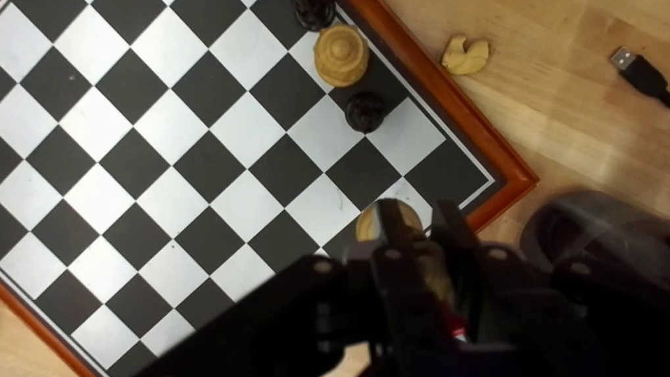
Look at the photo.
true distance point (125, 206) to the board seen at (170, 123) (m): 0.07
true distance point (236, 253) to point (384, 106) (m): 0.15
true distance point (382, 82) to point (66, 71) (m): 0.22
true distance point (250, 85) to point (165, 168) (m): 0.09
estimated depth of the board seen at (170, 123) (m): 0.35
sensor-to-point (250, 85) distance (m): 0.34
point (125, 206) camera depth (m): 0.36
